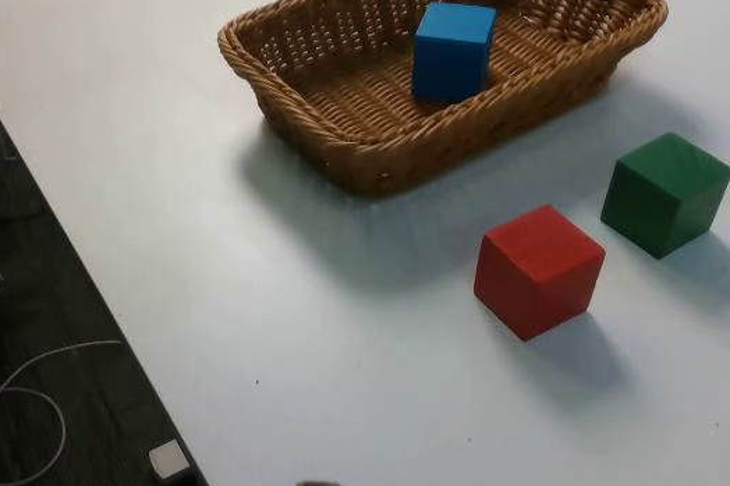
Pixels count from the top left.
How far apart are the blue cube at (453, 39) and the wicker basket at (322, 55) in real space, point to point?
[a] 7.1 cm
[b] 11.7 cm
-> [b]
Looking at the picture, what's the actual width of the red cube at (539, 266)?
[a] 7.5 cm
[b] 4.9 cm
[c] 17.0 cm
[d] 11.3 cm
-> [a]
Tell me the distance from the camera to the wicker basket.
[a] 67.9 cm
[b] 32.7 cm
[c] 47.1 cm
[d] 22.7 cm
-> [a]
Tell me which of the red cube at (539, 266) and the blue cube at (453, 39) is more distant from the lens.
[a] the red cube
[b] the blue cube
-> [b]
